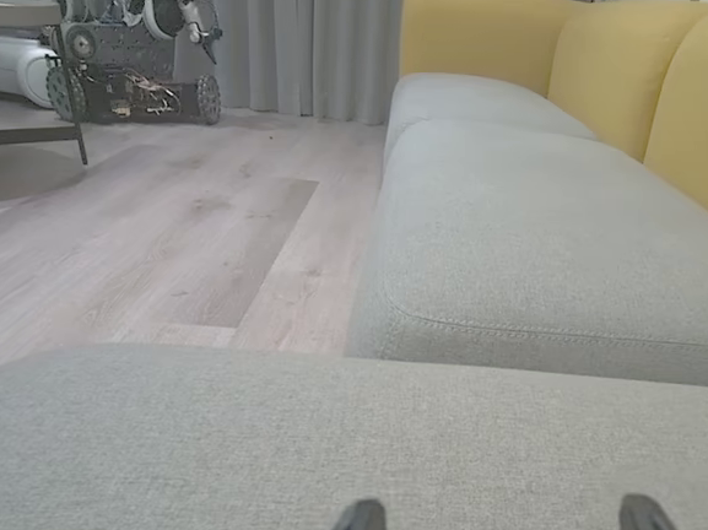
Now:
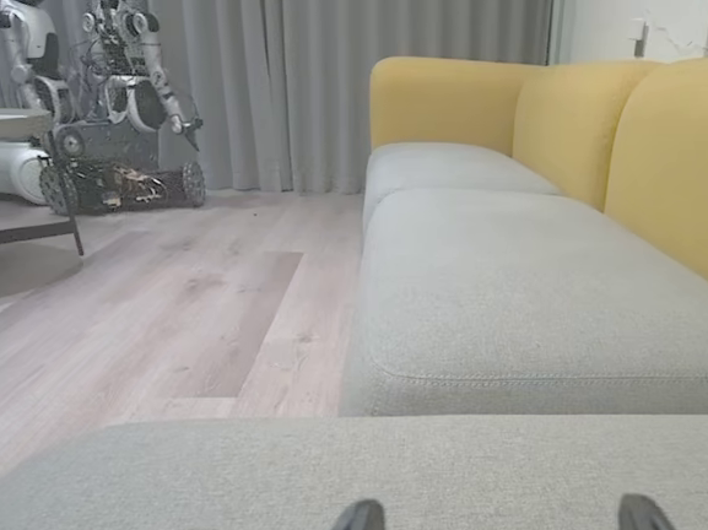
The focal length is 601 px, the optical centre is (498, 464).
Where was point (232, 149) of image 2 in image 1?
[251, 65]
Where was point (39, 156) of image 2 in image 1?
[47, 55]
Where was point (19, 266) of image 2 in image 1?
[17, 170]
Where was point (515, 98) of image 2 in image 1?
[557, 34]
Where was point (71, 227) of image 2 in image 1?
[75, 133]
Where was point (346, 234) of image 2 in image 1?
[365, 166]
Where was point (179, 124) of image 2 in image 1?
[197, 33]
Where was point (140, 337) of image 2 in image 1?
[139, 256]
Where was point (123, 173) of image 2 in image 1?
[135, 81]
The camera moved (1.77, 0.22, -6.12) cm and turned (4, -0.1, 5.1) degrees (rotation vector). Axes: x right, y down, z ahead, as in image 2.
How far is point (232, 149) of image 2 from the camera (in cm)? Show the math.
Same point in image 1: (251, 65)
Lens distortion: too large to triangulate
Depth by eye ≈ 322.1 cm
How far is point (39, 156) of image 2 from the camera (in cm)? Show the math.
Same point in image 1: (47, 55)
Lens distortion: too large to triangulate
Depth by eye ≈ 254.5 cm
